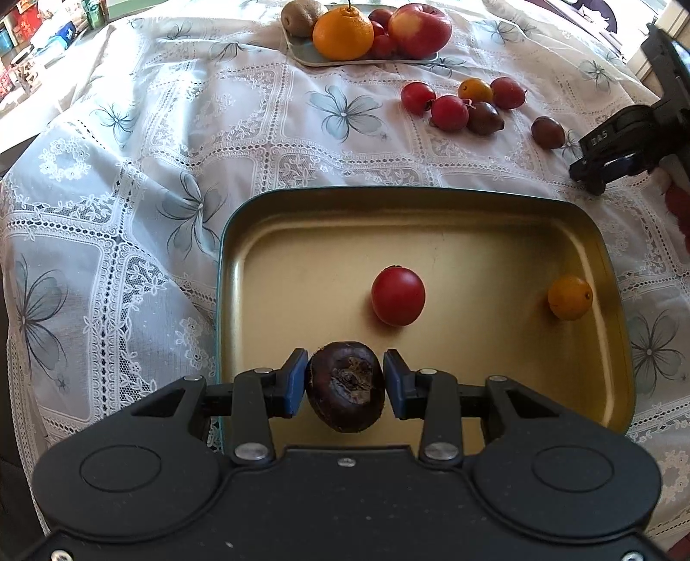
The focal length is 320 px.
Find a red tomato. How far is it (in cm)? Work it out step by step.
Position in the image: (397, 296)
Edges: (398, 265), (398, 326)
Apparent size = 326 - 265 = 61 px
Physical size ≈ 3.8 cm
Depth = focal length · physical size / apparent size = 320 · 3.8 / 61 = 19.9 cm
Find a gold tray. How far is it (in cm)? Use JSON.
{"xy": [276, 241], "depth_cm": 22.1}
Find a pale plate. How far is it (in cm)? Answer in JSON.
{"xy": [301, 54], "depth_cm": 30.6}
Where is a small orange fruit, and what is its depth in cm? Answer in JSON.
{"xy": [570, 297], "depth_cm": 20.5}
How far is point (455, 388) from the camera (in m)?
0.088
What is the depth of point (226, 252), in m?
0.188
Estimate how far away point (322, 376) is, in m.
0.132
